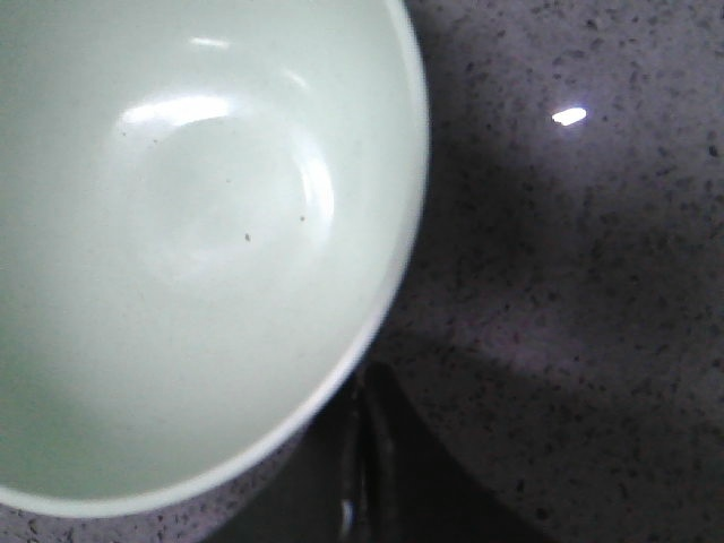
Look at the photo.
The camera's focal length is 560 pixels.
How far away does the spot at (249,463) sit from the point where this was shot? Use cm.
9.3 cm.
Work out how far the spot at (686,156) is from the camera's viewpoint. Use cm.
13.7 cm.
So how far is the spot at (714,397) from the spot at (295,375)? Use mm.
96 mm.
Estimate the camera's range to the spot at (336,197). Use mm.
148 mm.
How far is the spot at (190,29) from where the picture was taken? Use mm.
147 mm.
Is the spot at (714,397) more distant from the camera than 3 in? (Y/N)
Y.
